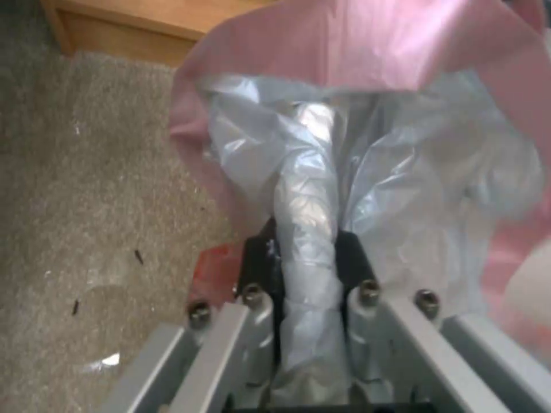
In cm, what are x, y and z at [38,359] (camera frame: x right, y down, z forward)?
(-25.3, 12.0, 29.2)

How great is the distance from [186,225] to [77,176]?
0.145m

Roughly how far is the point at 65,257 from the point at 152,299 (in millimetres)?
107

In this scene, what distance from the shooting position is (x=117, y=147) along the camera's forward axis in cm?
37.5

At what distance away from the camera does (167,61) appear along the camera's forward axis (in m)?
0.416

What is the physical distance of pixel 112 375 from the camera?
30.3 cm

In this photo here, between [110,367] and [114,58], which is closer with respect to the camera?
[110,367]

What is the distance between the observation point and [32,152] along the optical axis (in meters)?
0.347

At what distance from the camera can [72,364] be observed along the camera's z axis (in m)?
0.297

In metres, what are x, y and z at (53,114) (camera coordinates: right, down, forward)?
(-0.296, -0.096, 0.366)

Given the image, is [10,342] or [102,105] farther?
[102,105]

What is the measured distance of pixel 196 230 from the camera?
369mm

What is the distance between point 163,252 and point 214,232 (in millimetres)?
66

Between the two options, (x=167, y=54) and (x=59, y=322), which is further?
(x=167, y=54)

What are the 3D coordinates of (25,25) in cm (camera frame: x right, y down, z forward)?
(-35.0, -19.4, 38.5)

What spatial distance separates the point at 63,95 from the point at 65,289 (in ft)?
0.666

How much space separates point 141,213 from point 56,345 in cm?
13.9

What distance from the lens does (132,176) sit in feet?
1.211

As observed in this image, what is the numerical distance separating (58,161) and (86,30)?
14.0 cm

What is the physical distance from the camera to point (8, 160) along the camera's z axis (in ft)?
1.106

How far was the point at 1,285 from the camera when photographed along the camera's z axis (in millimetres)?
303
